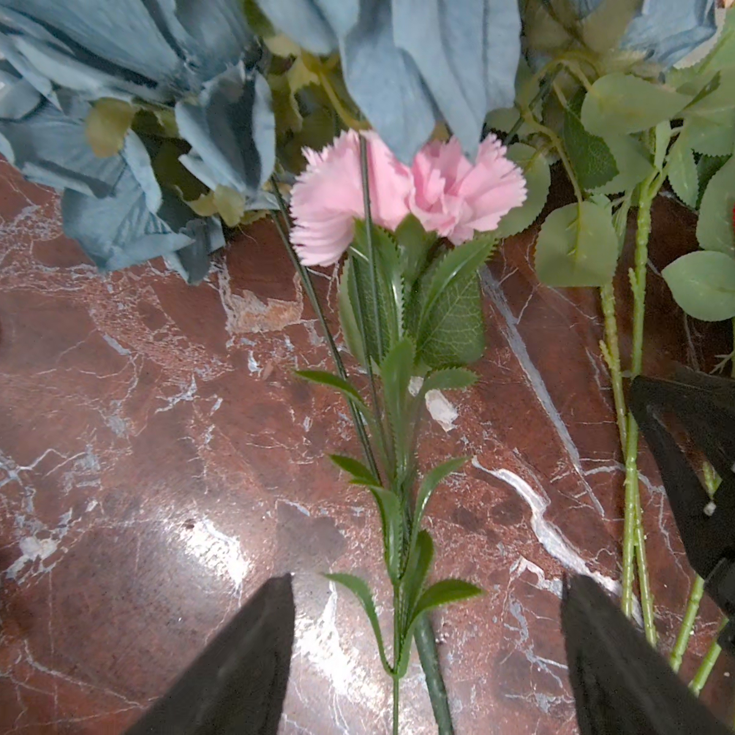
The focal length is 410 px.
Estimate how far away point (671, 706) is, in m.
0.059
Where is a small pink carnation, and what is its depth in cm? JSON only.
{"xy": [465, 197], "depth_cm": 12.7}
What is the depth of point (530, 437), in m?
0.216
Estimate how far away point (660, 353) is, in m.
0.230
